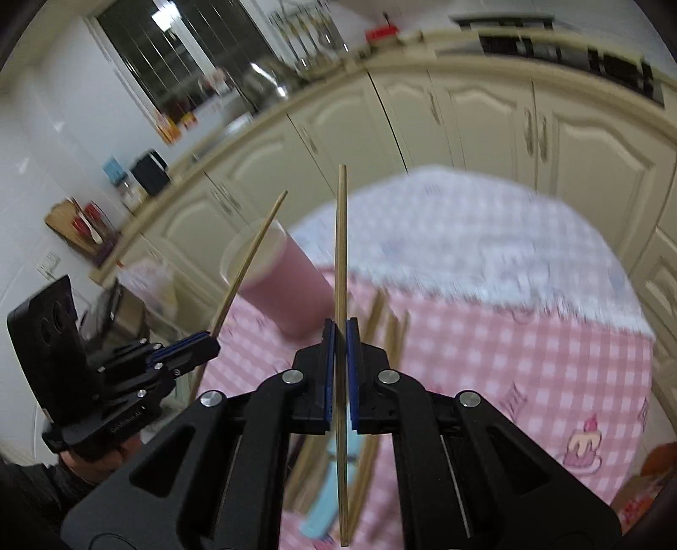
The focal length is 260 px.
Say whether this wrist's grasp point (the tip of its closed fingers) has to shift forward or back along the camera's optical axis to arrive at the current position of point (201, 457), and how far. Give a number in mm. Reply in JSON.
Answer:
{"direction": "back", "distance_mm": 82}

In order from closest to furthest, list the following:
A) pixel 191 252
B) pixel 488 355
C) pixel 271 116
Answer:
pixel 488 355
pixel 271 116
pixel 191 252

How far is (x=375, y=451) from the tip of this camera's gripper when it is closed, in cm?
14.1

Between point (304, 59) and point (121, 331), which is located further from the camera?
point (304, 59)

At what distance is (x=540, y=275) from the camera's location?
0.205 m

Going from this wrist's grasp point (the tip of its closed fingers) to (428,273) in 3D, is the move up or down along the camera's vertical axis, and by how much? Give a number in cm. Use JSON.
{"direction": "up", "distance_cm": 2.2}

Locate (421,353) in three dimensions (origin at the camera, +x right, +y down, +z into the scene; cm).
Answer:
(7.5, 8.6, 22.4)

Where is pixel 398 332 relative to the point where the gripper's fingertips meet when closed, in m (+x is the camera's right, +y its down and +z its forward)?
(0.056, 0.035, 0.118)

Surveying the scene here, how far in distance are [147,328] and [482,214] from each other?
1.131m

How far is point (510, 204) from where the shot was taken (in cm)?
27.2

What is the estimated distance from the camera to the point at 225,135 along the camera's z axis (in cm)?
117.6

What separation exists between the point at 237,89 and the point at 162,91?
553 millimetres

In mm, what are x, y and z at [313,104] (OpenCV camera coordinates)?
(-118, -678, 988)

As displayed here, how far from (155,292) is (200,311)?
0.347m

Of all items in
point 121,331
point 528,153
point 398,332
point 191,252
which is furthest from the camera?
point 191,252

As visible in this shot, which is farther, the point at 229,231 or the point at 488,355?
the point at 229,231

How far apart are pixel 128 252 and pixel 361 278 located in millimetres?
1234

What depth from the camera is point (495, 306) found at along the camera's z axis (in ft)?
0.704

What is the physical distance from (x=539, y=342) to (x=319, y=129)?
1143 millimetres

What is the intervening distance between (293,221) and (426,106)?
2.699 ft

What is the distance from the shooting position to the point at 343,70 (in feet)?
3.122

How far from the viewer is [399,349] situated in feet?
0.770

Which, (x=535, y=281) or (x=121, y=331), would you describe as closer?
(x=535, y=281)

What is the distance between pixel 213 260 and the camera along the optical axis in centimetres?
120.7

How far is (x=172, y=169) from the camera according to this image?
132.5 centimetres

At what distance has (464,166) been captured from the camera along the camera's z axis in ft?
2.969

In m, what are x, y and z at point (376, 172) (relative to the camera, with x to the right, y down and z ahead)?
(0.190, -0.465, 1.329)
